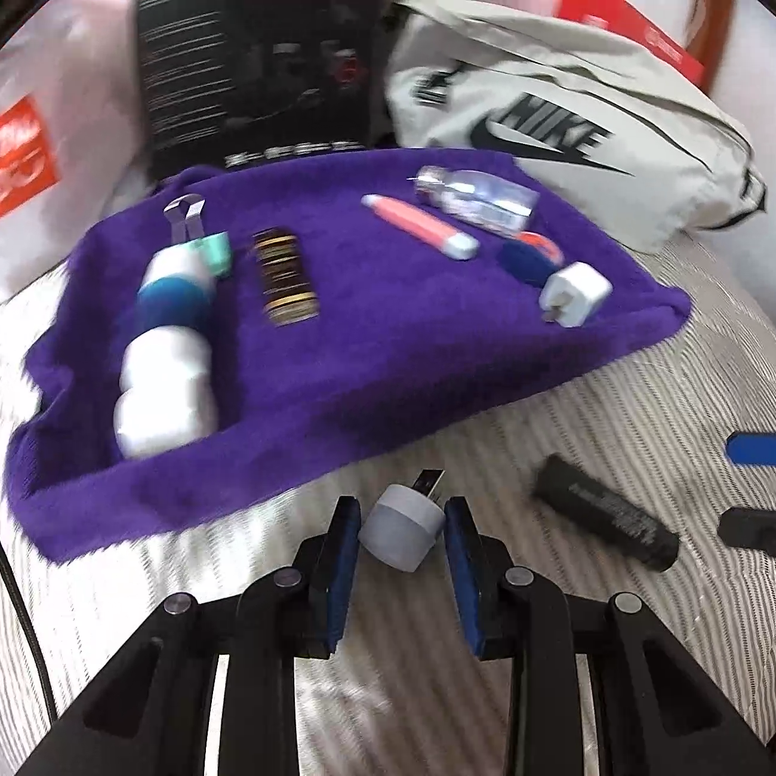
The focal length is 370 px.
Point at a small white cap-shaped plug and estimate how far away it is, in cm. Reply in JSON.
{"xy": [403, 528], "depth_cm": 10.7}
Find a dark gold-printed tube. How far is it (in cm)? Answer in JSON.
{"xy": [285, 280], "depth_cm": 16.7}
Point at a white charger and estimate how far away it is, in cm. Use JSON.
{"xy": [575, 293], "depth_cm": 16.9}
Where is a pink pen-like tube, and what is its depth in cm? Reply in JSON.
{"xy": [419, 227], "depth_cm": 20.5}
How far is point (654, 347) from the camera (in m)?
0.195
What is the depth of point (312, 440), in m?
0.113
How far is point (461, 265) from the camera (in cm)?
20.2
